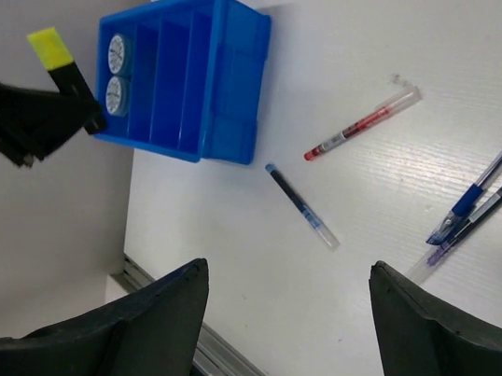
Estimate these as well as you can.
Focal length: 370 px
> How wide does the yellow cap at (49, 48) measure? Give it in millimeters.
26 mm
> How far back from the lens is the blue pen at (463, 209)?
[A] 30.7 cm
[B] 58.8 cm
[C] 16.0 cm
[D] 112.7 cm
A
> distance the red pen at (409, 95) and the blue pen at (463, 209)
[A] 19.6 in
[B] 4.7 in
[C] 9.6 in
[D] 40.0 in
B
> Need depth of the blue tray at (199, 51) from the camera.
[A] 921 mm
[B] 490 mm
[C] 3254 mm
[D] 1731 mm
B
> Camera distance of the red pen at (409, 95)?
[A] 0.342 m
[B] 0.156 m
A
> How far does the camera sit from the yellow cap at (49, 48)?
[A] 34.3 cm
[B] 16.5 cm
A
